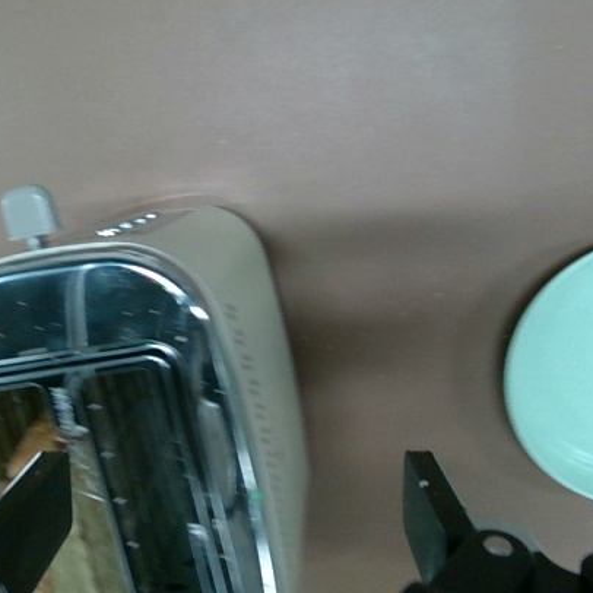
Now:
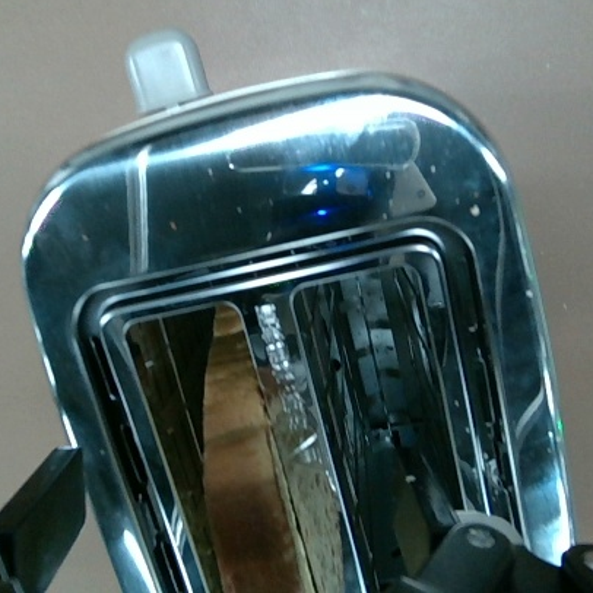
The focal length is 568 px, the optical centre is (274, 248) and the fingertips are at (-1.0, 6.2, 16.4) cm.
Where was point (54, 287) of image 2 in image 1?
out of view
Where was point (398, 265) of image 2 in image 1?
[140, 368]
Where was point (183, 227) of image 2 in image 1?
[4, 335]
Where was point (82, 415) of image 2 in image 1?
out of view
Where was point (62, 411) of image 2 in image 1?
out of view
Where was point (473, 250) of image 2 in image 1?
[184, 363]
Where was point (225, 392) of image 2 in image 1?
[37, 441]
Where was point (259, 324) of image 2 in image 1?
[54, 399]
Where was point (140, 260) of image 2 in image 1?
out of view
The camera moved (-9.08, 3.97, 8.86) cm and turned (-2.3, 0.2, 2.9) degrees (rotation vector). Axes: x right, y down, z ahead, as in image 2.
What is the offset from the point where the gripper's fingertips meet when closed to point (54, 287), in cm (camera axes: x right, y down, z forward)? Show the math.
In image 1: out of view, so can't triangulate
Depth ~ 16.5 cm
Right of the camera = (x - centre x) * depth / focal length = (54 - 274) * 16.5 / 568 = -6.4 cm
Down from the camera = (y - centre y) * depth / focal length = (287 - 248) * 16.5 / 568 = 1.1 cm
From the fingertips = (right, down, depth) - fingertips = (-6.4, 1.1, 16.5) - (-1.0, 6.2, 16.4) = (-5.4, -5.1, 0.1) cm
If I closed now, would that point be between the fingertips? no
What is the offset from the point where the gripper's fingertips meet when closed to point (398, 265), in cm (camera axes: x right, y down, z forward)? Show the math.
In image 1: (140, 368)
Lens distortion: small
Corrected for the turn = (140, 368) rotated by (2.3, -0.2, -2.9) degrees = (145, 351)
Disparity in x = 145 - 398 = -253 px
Pixels from centre = 145 - 274 = -129 px
Depth = (focal length * move right - pixels from centre * move ahead) / disparity = (568 * (-9.08) - (-129) * 8.86) / (-253) = (-5157.44 - (-1142.94)) / (-253) = -4014.5 / (-253) = 15.9 cm
Right of the camera = (x - centre x) * depth / focal length = (398 - 274) * 15.9 / 568 = 3.5 cm
Down from the camera = (y - centre y) * depth / focal length = (265 - 248) * 15.9 / 568 = 0.5 cm
From the fingertips = (right, down, depth) - fingertips = (3.5, 0.5, 15.9) - (-1.0, 6.2, 16.4) = (4.5, -5.7, -0.5) cm
If I closed now, would that point be between the fingertips? no
